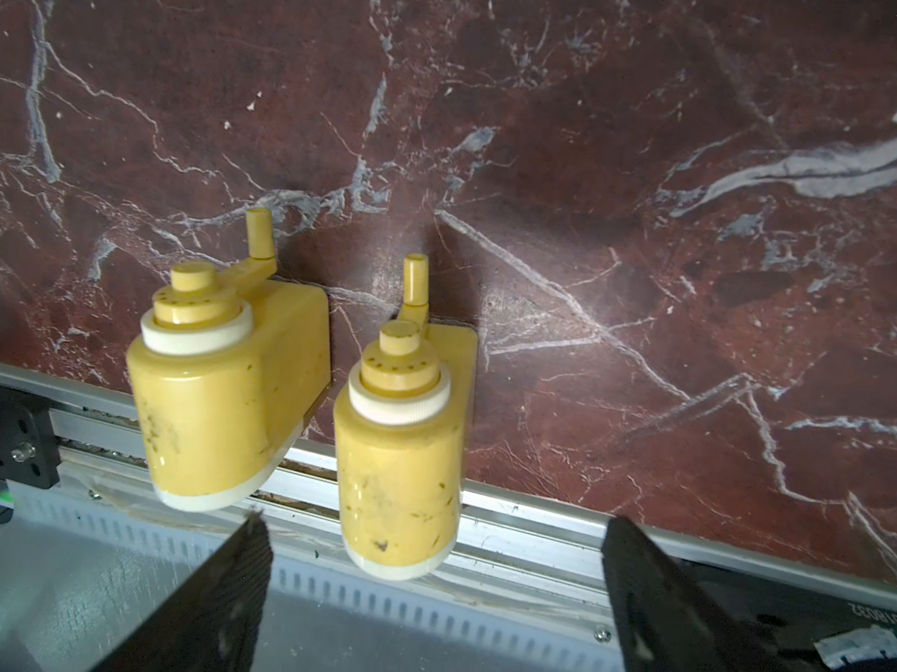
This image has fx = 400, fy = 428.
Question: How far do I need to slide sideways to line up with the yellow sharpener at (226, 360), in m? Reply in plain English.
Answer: I'd say 0.072 metres to the left.

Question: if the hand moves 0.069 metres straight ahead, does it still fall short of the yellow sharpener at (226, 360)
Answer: nope

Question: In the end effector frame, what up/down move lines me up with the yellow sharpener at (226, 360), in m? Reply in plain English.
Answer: Moving 0.011 metres up aligns it.

